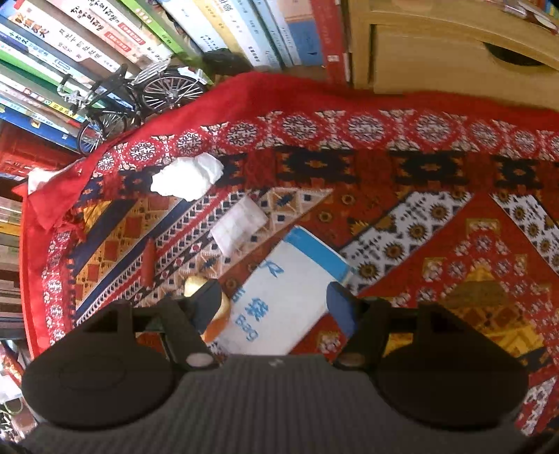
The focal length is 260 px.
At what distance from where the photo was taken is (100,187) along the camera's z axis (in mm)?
255

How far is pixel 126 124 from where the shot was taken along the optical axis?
0.230m

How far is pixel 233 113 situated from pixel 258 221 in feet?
0.318

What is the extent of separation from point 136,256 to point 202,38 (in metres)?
0.214

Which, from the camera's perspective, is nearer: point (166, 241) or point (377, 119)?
point (377, 119)

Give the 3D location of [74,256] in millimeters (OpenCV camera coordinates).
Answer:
(-254, 43, 256)

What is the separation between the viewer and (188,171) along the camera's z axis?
0.194 meters

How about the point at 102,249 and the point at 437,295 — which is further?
the point at 102,249

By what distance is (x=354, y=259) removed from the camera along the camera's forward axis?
17.8 cm

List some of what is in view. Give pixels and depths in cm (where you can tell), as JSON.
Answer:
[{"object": "white-and-blue packet", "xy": [290, 290], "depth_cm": 18.5}, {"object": "small clear wrapper", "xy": [239, 224]}, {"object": "model bicycle", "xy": [140, 98], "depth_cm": 20.3}, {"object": "red strip", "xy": [147, 262], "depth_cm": 21.9}, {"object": "crumpled white tissue", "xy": [187, 176], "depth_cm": 19.6}, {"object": "wooden drawer box", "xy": [437, 59], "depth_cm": 12.6}]

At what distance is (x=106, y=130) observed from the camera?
22.9 centimetres

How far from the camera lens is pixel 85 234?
25.6 cm

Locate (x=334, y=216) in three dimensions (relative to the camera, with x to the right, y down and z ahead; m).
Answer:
(0.042, -0.004, 0.185)

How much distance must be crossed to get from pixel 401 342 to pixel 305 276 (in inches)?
3.31

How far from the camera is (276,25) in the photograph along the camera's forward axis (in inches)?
6.29

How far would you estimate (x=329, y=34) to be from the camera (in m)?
0.133

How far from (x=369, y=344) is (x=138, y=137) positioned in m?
0.254

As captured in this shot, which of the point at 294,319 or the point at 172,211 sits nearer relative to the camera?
the point at 294,319
